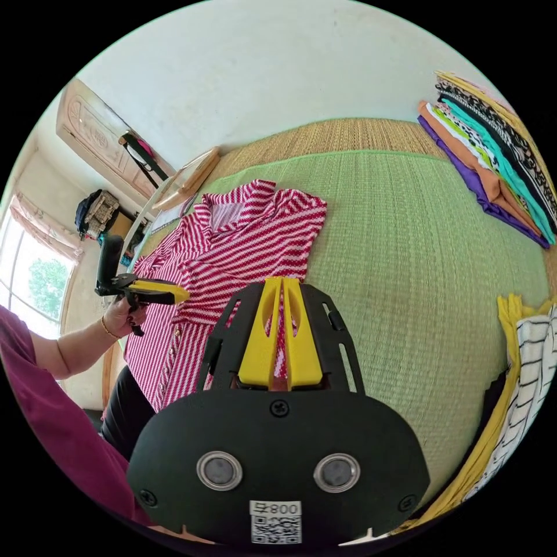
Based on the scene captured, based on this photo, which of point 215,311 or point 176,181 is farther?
point 176,181

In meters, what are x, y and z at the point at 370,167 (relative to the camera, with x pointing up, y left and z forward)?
(0.263, -0.205, 0.286)

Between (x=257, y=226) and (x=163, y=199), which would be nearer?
(x=257, y=226)

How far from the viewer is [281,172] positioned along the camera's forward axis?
0.402 m

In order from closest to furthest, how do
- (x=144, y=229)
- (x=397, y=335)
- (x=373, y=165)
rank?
(x=397, y=335)
(x=373, y=165)
(x=144, y=229)

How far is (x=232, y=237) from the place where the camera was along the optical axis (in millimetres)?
373

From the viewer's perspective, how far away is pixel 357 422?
3.9 centimetres

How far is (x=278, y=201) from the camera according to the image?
0.348m

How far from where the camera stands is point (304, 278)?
265 millimetres

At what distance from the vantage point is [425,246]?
19.9 cm

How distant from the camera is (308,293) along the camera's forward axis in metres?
0.102

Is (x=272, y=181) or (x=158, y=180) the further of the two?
(x=158, y=180)

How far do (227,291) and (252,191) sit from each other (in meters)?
0.259

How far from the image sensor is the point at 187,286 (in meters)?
0.366

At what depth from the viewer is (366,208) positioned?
264mm

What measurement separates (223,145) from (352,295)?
0.909 metres

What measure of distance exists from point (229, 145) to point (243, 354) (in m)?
0.944

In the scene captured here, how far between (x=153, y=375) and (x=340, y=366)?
0.512 meters

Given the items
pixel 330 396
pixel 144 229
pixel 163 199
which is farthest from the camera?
pixel 144 229

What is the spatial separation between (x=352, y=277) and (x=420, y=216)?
7.10 inches

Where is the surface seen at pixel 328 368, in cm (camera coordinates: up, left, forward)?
(-3.6, -2.0, 6.3)

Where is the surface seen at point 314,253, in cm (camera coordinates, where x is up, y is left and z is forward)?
(5.0, -5.7, 27.6)

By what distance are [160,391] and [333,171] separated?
0.692 metres
